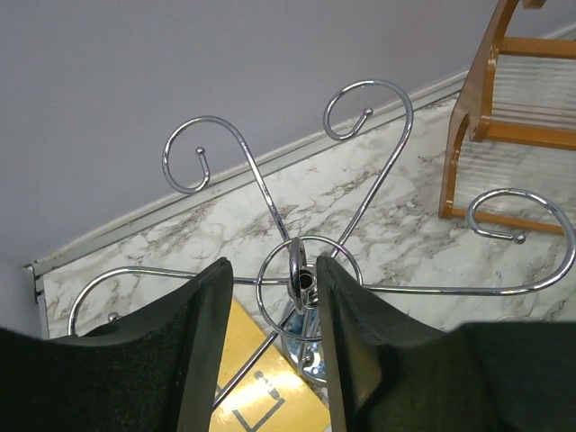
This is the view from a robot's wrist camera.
| the yellow book z-depth | 45.0 centimetres |
| hand lateral shift for the yellow book | left 1.8 centimetres |
